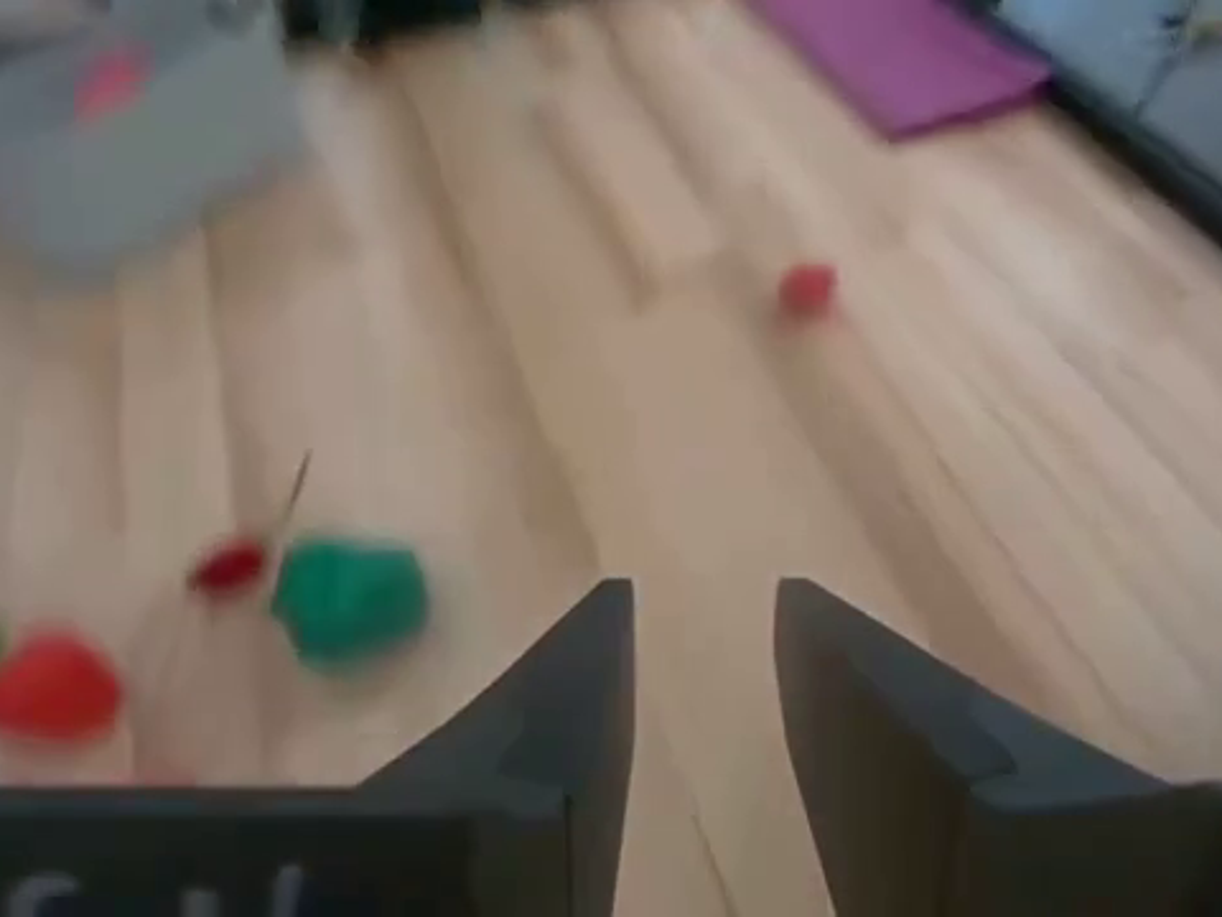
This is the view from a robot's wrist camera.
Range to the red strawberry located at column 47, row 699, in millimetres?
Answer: 286 mm
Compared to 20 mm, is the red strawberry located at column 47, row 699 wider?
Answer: yes
